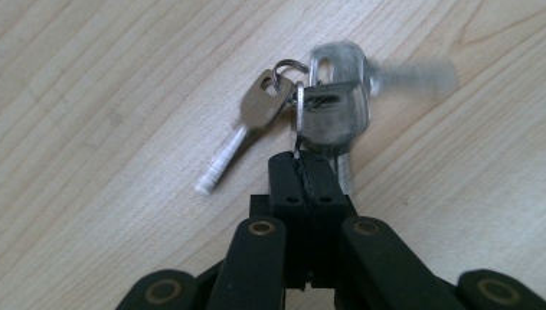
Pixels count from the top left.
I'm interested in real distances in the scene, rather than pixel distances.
d(point 19,69, point 288,215) - 13.0 centimetres
point 255,257 depth value - 6.3 centimetres
depth to point 376,183 - 11.7 centimetres
larger camera distance point 288,215 or point 417,48 - Point 417,48
point 19,69 distance from lens - 12.7 centimetres
point 10,180 z distance from camera - 12.6 centimetres
point 160,41 observed depth - 12.3 centimetres
point 417,48–point 10,180 distance - 17.1 centimetres
